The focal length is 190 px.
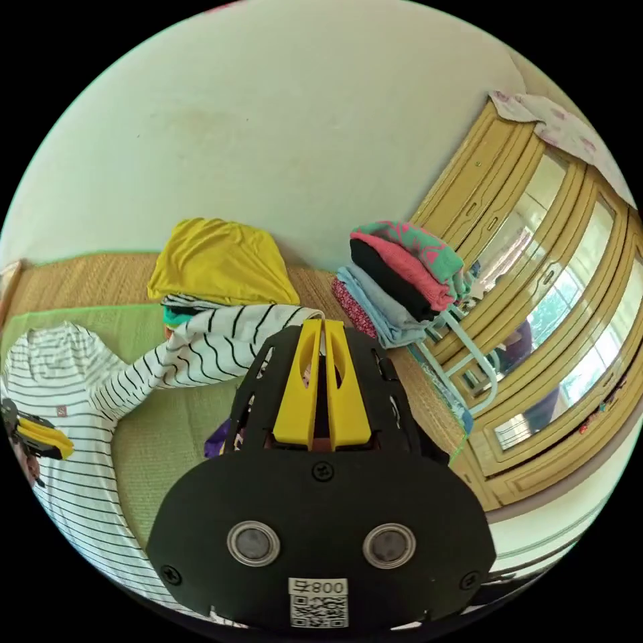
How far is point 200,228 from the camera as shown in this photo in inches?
19.09

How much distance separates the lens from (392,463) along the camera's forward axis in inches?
1.80
